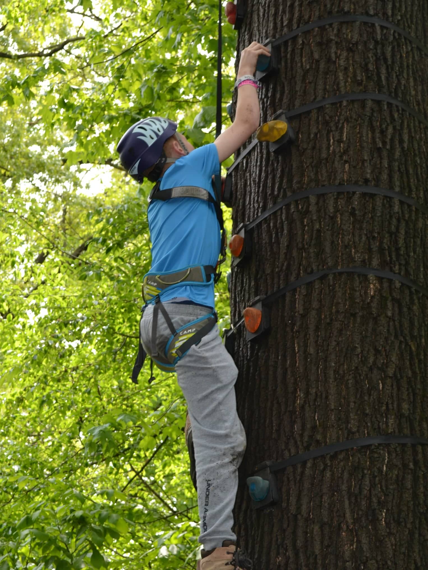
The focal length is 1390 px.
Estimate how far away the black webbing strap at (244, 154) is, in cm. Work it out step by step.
Edge pixels: (257, 139), (226, 175)
True span ≈ 21.1 cm
Span in the image = √((257 - 226)² + (175 - 139)²) = 48 px
Depth = focal length × true span / span in the image = 1390 × 21.1 / 48 = 611.0 cm
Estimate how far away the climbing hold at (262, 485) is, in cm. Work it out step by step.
Edge pixels: (259, 463), (267, 506)
True span ≈ 14.6 cm
Span in the image = √((267 - 259)² + (506 - 463)²) = 44 px
Depth = focal length × true span / span in the image = 1390 × 14.6 / 44 = 461.2 cm
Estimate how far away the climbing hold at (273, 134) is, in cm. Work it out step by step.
Edge pixels: (256, 138), (286, 113)
True span ≈ 15.2 cm
Span in the image = √((286 - 256)² + (138 - 113)²) = 39 px
Depth = focal length × true span / span in the image = 1390 × 15.2 / 39 = 541.7 cm
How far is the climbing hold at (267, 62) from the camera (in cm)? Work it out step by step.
Edge pixels: (272, 39), (259, 81)
True span ≈ 18.1 cm
Span in the image = √((272 - 259)² + (81 - 39)²) = 44 px
Depth = focal length × true span / span in the image = 1390 × 18.1 / 44 = 571.8 cm
